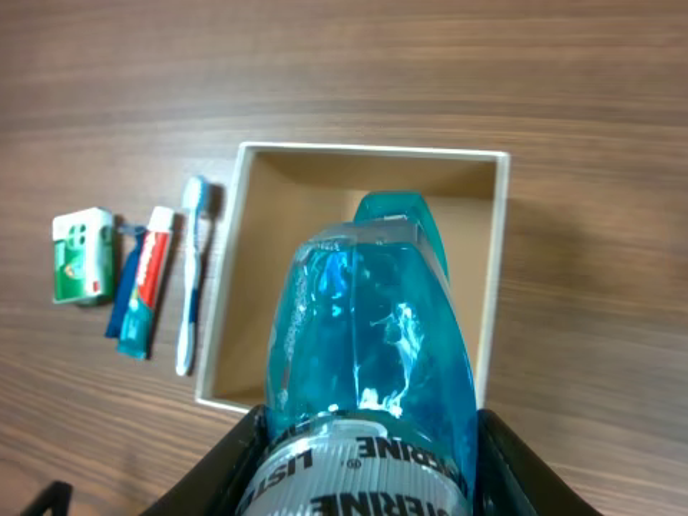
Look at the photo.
* **pixel column 244, row 393 distance from lens:** 0.346 meters
* **pixel column 678, row 56 camera distance:** 0.347 meters
* **depth at pixel column 566, row 95:** 0.370 meters
* **camera-to-pixel column 584, row 78 distance:** 0.368 meters
